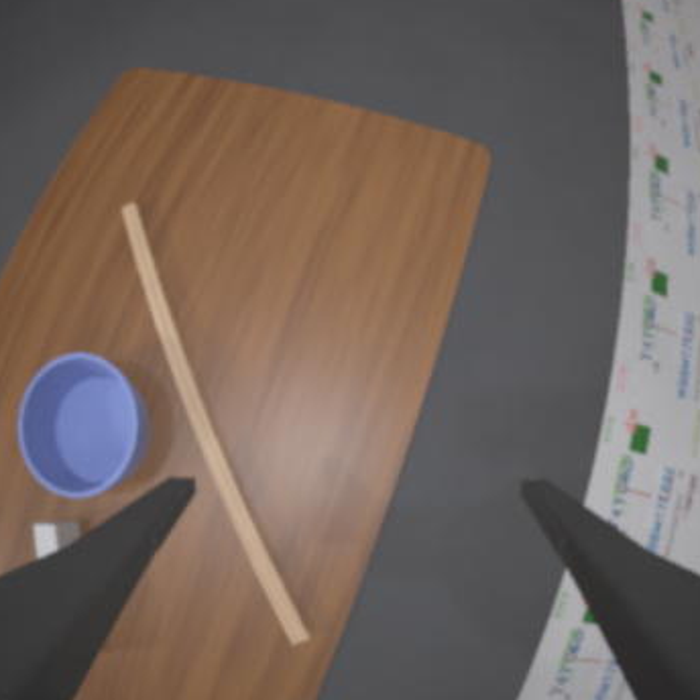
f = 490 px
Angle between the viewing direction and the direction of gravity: 14 deg
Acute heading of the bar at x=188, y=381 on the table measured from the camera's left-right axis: 65 deg
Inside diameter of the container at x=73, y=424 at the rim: 6.3 cm
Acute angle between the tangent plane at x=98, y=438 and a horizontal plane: 0 deg
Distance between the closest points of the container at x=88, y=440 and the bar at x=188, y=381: 1.9 cm
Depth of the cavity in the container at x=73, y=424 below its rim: 2.5 cm
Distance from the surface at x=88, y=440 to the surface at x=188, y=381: 6.4 cm
